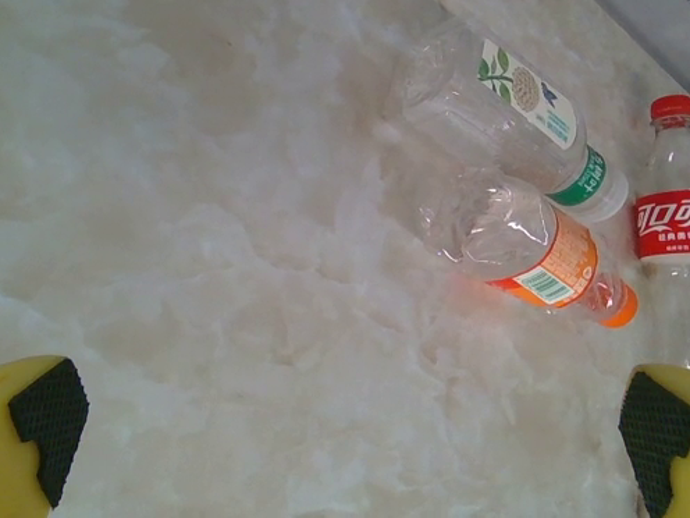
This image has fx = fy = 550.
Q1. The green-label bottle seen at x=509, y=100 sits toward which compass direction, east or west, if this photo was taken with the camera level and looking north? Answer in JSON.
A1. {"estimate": "east"}

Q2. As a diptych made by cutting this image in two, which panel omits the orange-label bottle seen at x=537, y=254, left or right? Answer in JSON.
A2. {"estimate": "left"}

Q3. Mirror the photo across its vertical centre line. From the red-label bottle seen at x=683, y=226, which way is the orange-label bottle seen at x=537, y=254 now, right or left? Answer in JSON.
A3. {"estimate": "right"}

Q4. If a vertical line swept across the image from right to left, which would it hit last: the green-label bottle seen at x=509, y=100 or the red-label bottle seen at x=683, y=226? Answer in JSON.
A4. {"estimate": "the green-label bottle"}

